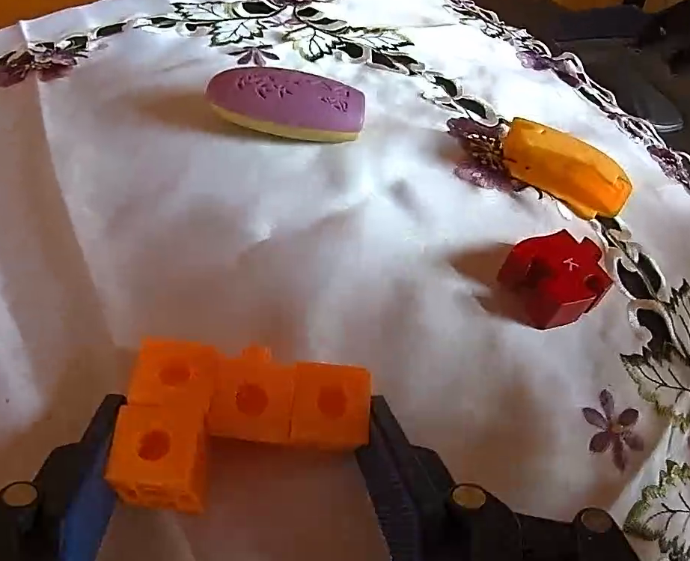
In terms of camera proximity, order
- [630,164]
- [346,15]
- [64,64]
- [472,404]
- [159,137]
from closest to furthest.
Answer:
[472,404], [159,137], [64,64], [630,164], [346,15]

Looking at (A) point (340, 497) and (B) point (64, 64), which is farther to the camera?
(B) point (64, 64)

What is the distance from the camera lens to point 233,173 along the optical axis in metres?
0.183

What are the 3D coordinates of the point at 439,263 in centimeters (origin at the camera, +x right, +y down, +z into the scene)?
(3.6, -0.6, 17.1)

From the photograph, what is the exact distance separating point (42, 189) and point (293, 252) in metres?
0.108

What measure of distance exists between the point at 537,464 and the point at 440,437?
0.114ft

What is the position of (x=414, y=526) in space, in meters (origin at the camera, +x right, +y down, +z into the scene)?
(0.014, 0.043, 0.073)

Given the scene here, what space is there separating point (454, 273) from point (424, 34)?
0.768ft

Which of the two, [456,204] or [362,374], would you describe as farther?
[456,204]

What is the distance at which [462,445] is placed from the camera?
0.127 metres

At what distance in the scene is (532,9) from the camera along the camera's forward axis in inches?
18.56

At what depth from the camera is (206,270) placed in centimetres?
14.9

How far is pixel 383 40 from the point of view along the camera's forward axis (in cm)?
29.7

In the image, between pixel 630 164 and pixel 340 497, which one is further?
pixel 630 164

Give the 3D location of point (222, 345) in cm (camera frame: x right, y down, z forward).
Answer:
(-3.6, 2.0, 13.3)

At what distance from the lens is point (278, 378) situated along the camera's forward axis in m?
0.111

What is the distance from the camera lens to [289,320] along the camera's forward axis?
0.143 metres

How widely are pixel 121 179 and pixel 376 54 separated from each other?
0.190 meters

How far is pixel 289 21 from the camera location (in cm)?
29.7

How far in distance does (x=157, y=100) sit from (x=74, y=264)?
11.2 centimetres

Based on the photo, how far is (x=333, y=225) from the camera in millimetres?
174

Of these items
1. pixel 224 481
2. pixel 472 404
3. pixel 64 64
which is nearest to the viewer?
pixel 224 481

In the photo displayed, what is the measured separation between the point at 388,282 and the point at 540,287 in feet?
0.187
